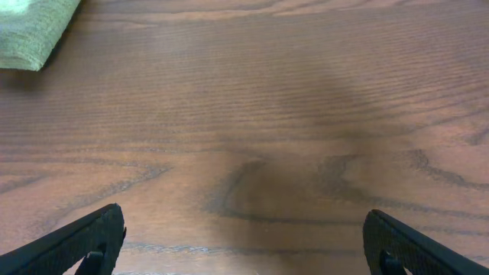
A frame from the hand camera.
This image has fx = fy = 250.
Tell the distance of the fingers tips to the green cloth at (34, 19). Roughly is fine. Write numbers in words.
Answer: Three hundred thirty-two millimetres.
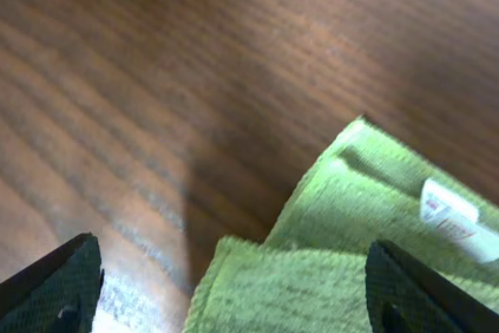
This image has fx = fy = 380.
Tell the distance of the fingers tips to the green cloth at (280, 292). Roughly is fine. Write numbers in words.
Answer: Thirty-two millimetres.
